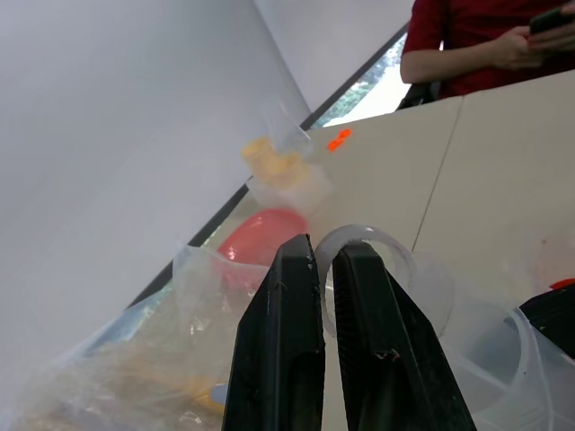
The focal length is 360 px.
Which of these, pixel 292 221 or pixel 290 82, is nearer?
pixel 292 221

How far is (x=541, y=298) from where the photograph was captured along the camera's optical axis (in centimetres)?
12.8

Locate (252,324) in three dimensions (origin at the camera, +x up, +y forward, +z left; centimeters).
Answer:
(-2.1, 7.0, 0.7)

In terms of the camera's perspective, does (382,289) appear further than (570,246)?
No

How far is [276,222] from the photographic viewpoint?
0.53 meters

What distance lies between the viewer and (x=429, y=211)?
1.427ft

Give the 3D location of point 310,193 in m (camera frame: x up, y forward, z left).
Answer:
(0.036, 0.536, -0.036)

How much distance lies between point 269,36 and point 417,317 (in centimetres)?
100.3

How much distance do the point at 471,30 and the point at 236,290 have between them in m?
0.90

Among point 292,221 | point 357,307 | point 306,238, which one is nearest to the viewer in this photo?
point 357,307

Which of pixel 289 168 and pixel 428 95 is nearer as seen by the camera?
pixel 289 168

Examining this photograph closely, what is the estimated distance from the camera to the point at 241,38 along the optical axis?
87.4 centimetres

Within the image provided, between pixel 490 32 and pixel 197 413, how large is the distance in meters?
1.02

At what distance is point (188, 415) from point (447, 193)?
38.3 centimetres

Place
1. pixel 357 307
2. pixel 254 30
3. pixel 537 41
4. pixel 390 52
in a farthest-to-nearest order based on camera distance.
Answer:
1. pixel 390 52
2. pixel 254 30
3. pixel 537 41
4. pixel 357 307

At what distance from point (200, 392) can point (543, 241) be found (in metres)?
0.35

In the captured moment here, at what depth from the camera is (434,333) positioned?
0.07 meters

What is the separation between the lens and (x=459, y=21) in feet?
2.96

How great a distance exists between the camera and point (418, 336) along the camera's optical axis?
0.06m

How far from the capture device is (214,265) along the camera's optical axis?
45.3cm

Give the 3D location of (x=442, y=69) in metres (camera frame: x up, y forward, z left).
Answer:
(0.391, 0.921, -0.411)

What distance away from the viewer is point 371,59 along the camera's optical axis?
1.21m

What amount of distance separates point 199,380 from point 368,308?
1.104 feet
